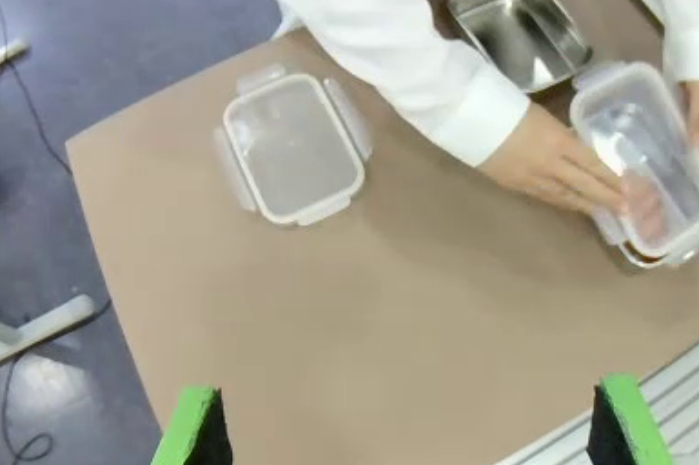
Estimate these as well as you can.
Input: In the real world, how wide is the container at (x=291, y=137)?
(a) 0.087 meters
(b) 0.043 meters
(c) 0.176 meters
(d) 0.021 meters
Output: c
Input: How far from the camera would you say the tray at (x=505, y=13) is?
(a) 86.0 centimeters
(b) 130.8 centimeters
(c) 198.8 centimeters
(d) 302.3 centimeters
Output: a
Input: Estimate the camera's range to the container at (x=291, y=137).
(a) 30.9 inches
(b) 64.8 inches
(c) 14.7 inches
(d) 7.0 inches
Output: a
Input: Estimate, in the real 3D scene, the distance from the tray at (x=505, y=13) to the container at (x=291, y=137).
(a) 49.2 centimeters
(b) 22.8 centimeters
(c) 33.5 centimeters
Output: c
